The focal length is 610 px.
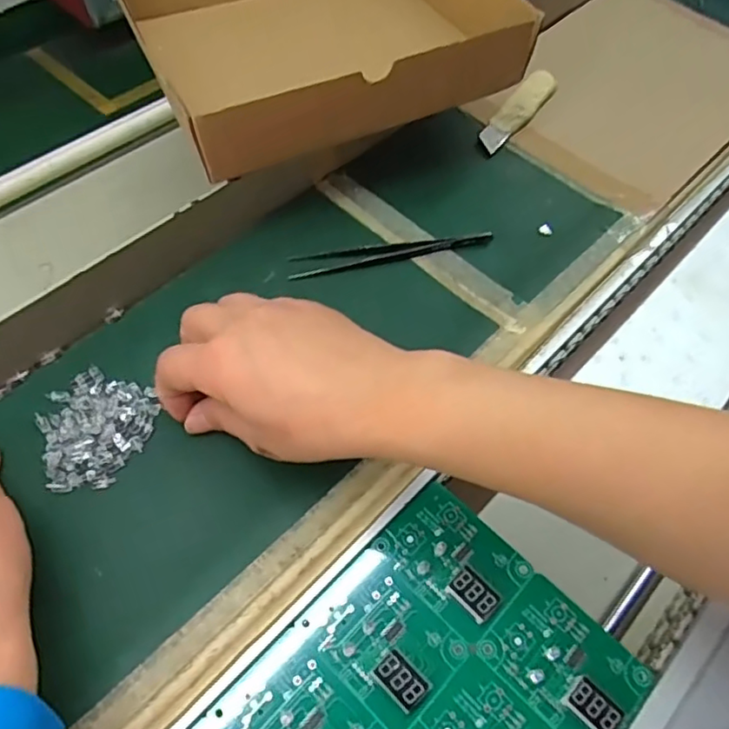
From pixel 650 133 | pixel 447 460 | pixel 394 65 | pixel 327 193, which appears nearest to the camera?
pixel 447 460

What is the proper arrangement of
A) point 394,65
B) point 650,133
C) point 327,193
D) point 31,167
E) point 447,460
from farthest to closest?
1. point 31,167
2. point 650,133
3. point 327,193
4. point 394,65
5. point 447,460

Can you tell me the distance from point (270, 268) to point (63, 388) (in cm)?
13.9

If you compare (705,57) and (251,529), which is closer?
(251,529)

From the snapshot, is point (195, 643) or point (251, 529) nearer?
point (195, 643)

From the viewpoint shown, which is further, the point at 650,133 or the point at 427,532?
the point at 650,133

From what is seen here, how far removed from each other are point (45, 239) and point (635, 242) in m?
0.473

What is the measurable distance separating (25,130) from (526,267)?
6.455ft

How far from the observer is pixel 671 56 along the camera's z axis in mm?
517

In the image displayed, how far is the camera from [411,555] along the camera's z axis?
0.311 m

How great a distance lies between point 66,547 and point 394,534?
159 mm

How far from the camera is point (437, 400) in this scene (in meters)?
0.251

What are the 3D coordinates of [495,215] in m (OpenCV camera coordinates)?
(0.093, -0.105, 0.434)

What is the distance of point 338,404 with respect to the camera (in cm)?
25.9

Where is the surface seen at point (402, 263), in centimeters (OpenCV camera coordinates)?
(2.5, -6.5, 39.9)

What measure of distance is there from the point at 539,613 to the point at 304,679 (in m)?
0.116

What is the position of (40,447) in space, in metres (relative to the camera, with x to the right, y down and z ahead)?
(-0.168, 0.043, 0.323)

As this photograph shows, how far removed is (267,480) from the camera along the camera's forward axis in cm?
32.0

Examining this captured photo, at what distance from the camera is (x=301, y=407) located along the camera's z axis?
0.262 meters

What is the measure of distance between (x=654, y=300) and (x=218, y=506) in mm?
358

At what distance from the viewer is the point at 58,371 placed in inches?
13.73

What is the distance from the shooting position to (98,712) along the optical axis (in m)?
0.258

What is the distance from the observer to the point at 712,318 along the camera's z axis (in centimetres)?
45.8
